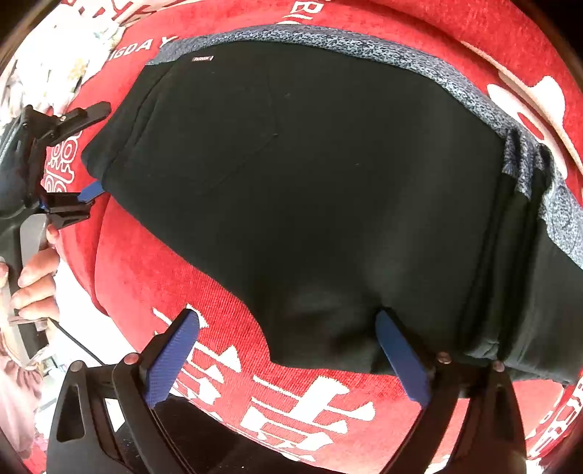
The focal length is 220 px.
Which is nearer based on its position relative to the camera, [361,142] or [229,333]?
[361,142]

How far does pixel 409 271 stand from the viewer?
0.106 metres

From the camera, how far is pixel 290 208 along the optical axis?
0.408ft

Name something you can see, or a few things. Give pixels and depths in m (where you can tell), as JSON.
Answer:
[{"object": "tiny label", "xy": [202, 58]}, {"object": "pants", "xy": [292, 190], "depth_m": 0.124}]

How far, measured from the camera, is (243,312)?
0.467ft

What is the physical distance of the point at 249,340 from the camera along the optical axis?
0.471 feet

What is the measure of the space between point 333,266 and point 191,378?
16.7cm

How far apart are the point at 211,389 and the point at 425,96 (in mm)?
275

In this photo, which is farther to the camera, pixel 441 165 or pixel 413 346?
pixel 441 165

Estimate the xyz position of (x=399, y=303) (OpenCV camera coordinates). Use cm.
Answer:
(6.2, 3.0, 10.8)

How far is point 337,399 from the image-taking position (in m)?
0.129

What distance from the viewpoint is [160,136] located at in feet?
0.501

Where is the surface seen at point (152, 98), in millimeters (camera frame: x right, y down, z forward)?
(-134, -151, 159)

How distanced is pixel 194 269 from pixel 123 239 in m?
0.110

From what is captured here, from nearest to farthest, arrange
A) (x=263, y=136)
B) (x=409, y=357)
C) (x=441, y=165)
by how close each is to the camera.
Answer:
(x=409, y=357)
(x=441, y=165)
(x=263, y=136)

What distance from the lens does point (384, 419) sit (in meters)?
0.119

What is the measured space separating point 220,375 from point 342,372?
3.85 inches

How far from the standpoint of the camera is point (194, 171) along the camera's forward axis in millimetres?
143
